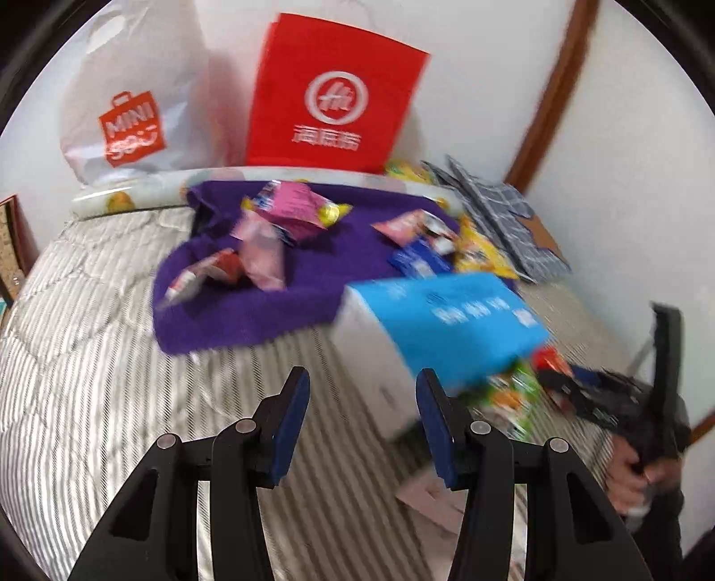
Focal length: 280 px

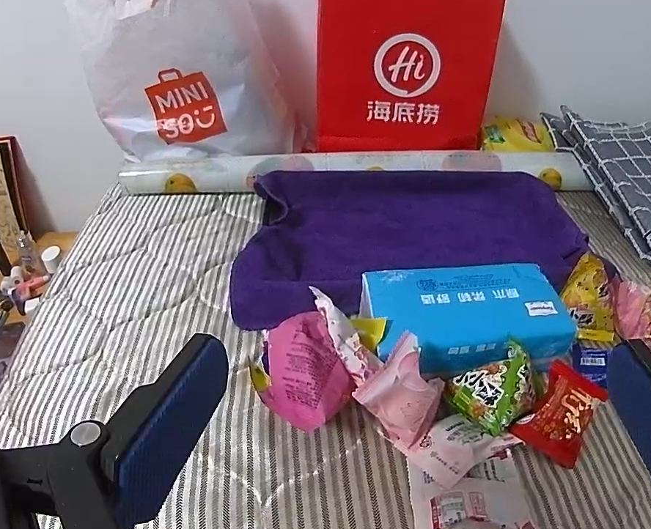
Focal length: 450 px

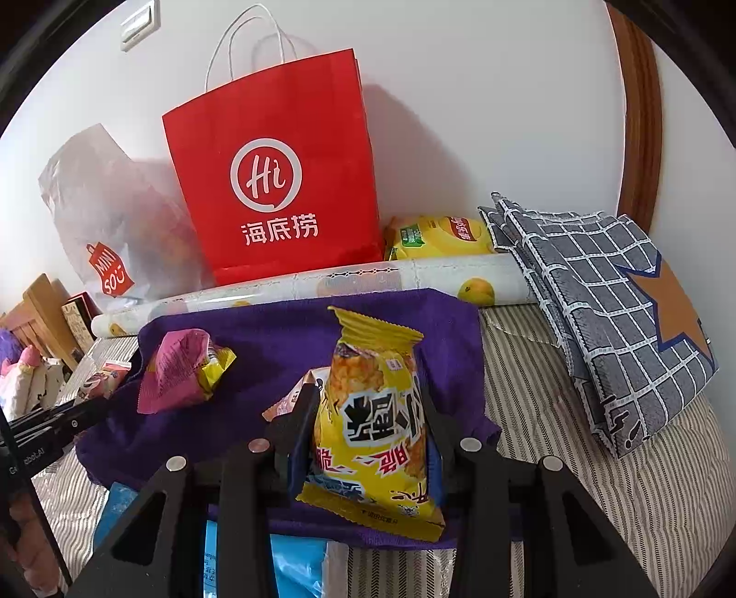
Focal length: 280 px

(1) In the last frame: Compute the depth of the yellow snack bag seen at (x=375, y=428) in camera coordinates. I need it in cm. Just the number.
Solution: 8.0
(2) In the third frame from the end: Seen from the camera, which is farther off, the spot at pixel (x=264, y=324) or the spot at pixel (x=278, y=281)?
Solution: spot at pixel (x=278, y=281)
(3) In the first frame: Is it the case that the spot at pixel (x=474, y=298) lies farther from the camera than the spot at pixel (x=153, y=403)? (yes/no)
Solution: Yes.
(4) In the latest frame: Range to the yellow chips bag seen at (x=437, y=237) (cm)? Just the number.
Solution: 33.1
